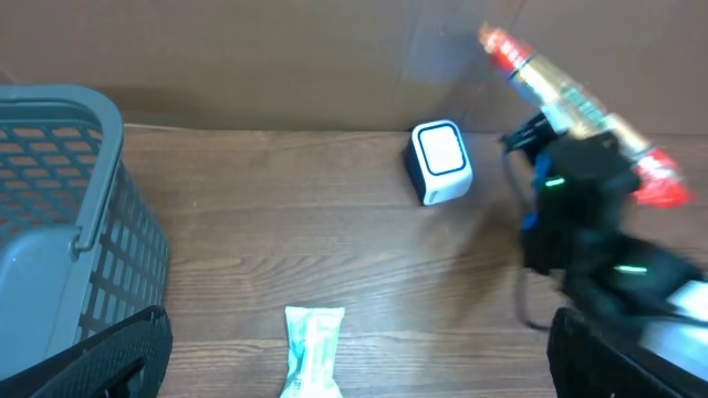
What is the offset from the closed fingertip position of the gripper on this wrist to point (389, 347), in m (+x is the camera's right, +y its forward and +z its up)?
(0.049, 0.431, -0.183)

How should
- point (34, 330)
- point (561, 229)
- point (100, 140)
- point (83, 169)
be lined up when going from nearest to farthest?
1. point (561, 229)
2. point (100, 140)
3. point (83, 169)
4. point (34, 330)

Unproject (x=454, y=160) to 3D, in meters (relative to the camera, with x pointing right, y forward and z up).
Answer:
(0.164, 0.609, 0.067)

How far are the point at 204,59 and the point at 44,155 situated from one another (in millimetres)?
255

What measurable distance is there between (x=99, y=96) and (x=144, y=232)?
0.165 metres

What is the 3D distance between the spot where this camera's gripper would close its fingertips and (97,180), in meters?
0.319

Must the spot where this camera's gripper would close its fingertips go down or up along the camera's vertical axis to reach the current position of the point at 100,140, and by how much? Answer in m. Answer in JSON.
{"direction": "up", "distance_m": 0.099}

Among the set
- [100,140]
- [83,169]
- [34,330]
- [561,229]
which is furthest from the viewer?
[34,330]

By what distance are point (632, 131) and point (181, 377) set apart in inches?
37.66

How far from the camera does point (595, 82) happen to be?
0.632 meters

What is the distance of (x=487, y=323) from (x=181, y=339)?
0.453 m

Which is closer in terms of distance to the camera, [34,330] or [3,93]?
[3,93]

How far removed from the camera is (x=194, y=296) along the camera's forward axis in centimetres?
53.5

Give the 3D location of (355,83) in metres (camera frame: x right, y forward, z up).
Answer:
(-0.002, 0.610, 0.198)

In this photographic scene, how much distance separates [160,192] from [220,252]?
0.156 metres

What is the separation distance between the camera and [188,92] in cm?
61.6

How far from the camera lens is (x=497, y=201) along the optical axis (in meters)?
0.661

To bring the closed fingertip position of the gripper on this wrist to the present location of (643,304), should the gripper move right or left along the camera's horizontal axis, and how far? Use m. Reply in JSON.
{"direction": "right", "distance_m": 0.235}

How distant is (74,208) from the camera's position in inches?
20.56

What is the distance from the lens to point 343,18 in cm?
50.3

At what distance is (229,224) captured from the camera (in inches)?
23.33

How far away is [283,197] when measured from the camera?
626mm

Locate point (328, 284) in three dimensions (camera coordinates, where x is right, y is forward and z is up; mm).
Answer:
(-45, 562, -132)

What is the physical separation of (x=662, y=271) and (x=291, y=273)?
0.451 meters

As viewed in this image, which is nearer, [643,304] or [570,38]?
[643,304]

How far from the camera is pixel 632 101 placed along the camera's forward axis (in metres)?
0.677

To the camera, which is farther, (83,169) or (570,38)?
(570,38)
